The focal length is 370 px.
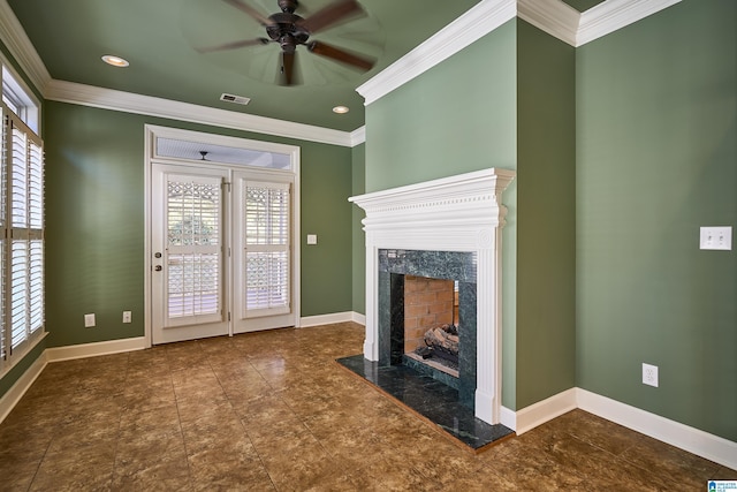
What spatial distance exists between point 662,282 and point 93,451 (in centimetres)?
349

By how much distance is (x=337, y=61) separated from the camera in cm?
235

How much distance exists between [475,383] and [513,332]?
0.47 metres

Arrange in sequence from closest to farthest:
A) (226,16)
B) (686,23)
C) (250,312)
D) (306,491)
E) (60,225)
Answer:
(306,491) < (686,23) < (226,16) < (60,225) < (250,312)

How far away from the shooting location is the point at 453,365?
312 cm

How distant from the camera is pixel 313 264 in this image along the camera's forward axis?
204 inches

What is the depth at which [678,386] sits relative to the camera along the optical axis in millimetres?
2176

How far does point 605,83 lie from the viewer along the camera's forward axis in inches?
99.1

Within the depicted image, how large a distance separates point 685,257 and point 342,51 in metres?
2.36

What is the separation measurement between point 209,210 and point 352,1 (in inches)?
129

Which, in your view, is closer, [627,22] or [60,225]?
[627,22]

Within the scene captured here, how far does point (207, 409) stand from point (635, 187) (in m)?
3.24

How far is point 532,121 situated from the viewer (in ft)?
7.95

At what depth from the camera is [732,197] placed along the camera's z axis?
1977 mm

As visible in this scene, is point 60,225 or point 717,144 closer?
point 717,144

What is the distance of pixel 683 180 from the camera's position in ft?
7.08

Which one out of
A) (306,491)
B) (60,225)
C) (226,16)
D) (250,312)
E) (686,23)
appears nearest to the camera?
(306,491)

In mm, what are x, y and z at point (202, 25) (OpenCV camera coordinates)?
(-1191, -1574, 2666)

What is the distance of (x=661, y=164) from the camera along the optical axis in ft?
7.36

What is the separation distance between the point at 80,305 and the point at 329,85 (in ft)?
11.0

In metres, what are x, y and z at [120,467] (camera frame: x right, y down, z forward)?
(-1.33, 1.18, 1.99)

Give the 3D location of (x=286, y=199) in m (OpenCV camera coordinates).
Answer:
(-1.10, -0.61, 4.96)

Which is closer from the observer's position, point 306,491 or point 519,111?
point 306,491
